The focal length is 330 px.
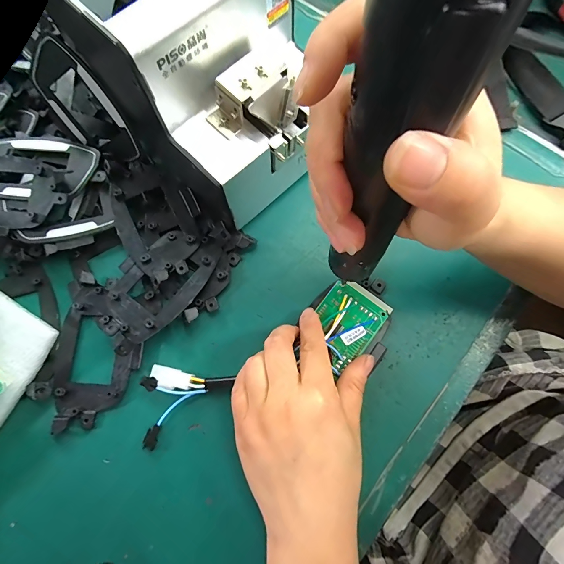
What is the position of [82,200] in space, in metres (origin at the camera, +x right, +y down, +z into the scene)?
(-0.179, -0.073, 0.298)

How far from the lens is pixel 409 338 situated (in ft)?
0.897

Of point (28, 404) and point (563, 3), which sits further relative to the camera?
point (563, 3)

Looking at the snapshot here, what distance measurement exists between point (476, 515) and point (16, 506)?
0.358 metres

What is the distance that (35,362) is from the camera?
0.257 m

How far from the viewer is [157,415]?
0.845 ft

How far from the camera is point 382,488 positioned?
0.238 metres

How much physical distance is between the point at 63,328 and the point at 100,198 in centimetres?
11.7

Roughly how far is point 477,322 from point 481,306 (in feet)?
0.046

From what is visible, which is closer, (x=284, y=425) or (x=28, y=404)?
(x=284, y=425)

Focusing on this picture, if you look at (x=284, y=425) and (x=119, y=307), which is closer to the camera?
(x=284, y=425)

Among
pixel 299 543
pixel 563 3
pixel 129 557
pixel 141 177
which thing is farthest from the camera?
pixel 563 3

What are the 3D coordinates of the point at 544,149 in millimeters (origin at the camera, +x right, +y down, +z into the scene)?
(255, -129, 322)

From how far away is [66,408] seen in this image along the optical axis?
25.8 cm

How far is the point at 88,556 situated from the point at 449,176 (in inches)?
12.56

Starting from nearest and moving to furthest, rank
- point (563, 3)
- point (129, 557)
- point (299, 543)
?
1. point (299, 543)
2. point (129, 557)
3. point (563, 3)

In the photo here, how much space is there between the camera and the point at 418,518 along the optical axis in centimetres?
33.4

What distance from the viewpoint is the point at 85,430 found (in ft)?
0.841

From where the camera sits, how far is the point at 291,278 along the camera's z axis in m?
0.289

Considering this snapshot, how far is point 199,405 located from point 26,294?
0.592 ft

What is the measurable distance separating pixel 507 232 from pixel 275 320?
173 mm

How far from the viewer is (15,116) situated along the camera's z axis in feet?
1.070

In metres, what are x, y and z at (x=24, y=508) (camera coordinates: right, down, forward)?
(-0.189, 0.166, 0.244)
